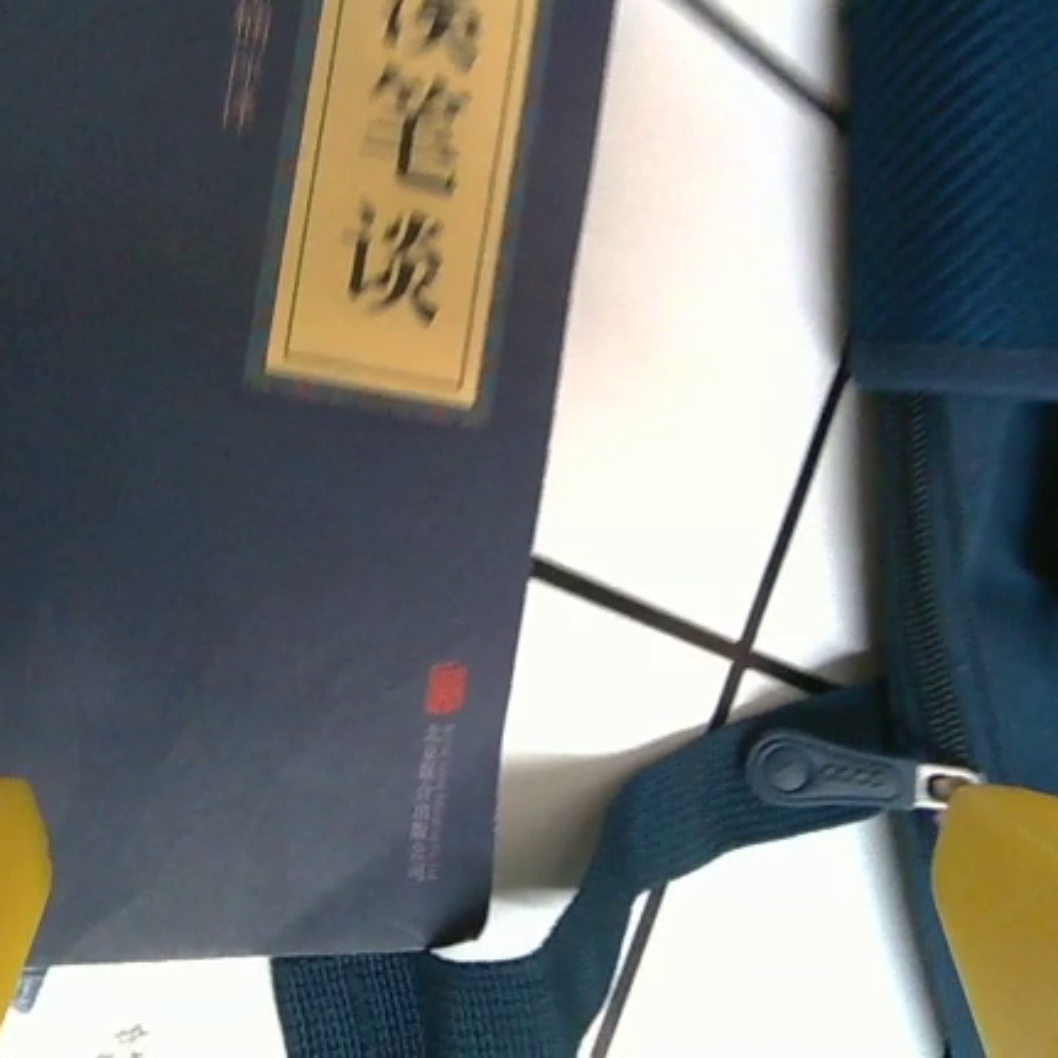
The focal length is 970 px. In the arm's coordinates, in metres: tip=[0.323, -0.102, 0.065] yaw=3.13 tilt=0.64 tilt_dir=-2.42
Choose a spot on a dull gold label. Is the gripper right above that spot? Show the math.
Dull gold label: pixel (411, 126)
Spot straight below the gripper: (324, 705)
Error right in the image ≈ 0.012 m
Error up in the image ≈ 0.080 m
Image right, in the arm's axes = (cos(yaw), sin(yaw)) = (cos(3.13), sin(3.13)) = (-1.000, 0.012)
Image up, in the arm's axes = (-sin(yaw), cos(yaw)) = (-0.012, -1.000)
Move = error right * image right + error up * image up = 0.012 * (-1.000, 0.012) + 0.080 * (-0.012, -1.000) = (-0.013, -0.080) m
Goal = tip + move = (0.323, -0.102) + (-0.013, -0.080) = (0.310, -0.182) m
Length of the move = sqrt((-0.013)^2 + (-0.080)^2) = 0.081 m
Lined up (within 0.02 m)? 0.081 >= 0.02, so no
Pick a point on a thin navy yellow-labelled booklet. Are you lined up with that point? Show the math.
Thin navy yellow-labelled booklet: pixel (67, 371)
Spot straight below the gripper: (324, 705)
Error right in the image ≈ -0.033 m
Error up in the image ≈ 0.046 m
Image right, in the arm's axes = (cos(yaw), sin(yaw)) = (cos(3.13), sin(3.13)) = (-1.000, 0.012)
Image up, in the arm's axes = (-sin(yaw), cos(yaw)) = (-0.012, -1.000)
Move = error right * image right + error up * image up = -0.033 * (-1.000, 0.012) + 0.046 * (-0.012, -1.000) = (0.032, -0.046) m
Goal = tip + move = (0.323, -0.102) + (0.032, -0.046) = (0.355, -0.148) m
Length of the move = sqrt(0.032^2 + (-0.046)^2) = 0.056 m
Lined up (within 0.02 m)? 0.056 >= 0.02, so no
